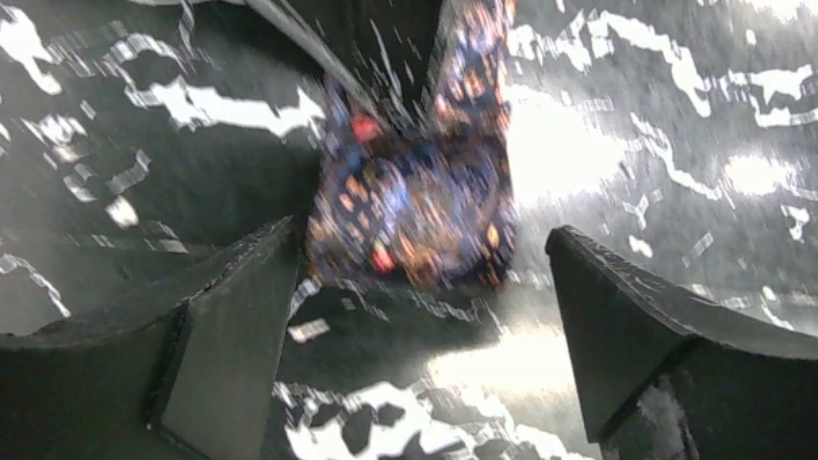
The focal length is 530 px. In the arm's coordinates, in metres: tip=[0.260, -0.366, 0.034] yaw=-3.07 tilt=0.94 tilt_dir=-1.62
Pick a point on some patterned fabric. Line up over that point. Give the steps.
Patterned fabric: pixel (413, 209)
Spot straight below the gripper: (427, 238)
Offset right in the picture ≈ -0.005 m
Offset up in the picture ≈ 0.008 m
Picture right, in the arm's axes = (cos(yaw), sin(yaw)) = (cos(-3.07), sin(-3.07)) = (-0.997, -0.072)
Picture up, in the arm's axes = (-sin(yaw), cos(yaw)) = (0.072, -0.997)
Move = offset right × picture right + offset up × picture up = -0.005 × (-0.997, -0.072) + 0.008 × (0.072, -0.997) = (0.006, -0.008) m
Goal = tip + move = (0.260, -0.366) + (0.006, -0.008) = (0.266, -0.374) m
Distance to move = √(0.006² + (-0.008)²) = 0.010 m
Lined up before the move (within 0.02 m)? 0.010 < 0.02, so yes
